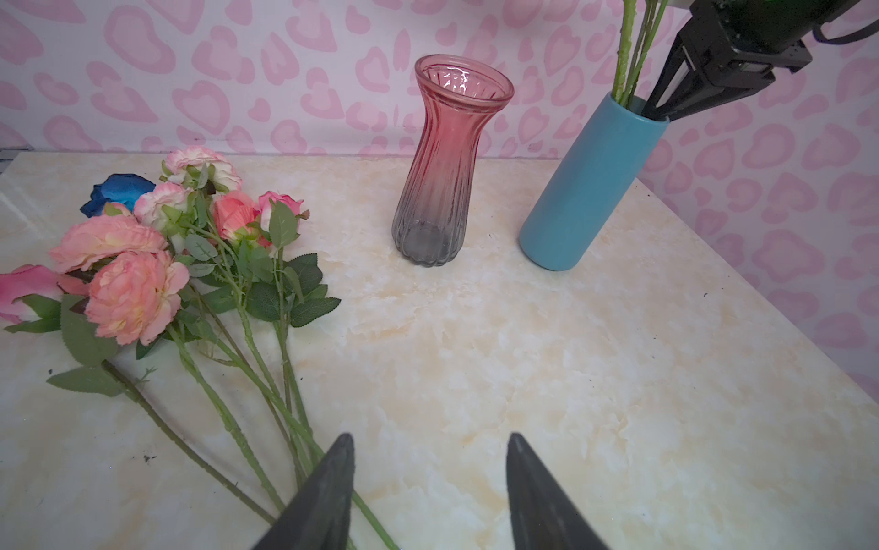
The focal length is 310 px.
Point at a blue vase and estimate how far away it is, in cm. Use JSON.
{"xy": [615, 144], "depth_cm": 33.8}
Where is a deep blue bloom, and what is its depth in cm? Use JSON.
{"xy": [123, 188], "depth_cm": 34.2}
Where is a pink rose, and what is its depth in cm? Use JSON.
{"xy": [132, 306], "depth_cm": 24.0}
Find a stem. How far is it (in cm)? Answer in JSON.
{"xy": [129, 388], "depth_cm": 26.3}
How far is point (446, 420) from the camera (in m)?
0.31
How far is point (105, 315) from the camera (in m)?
0.24
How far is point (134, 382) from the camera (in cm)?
27.8
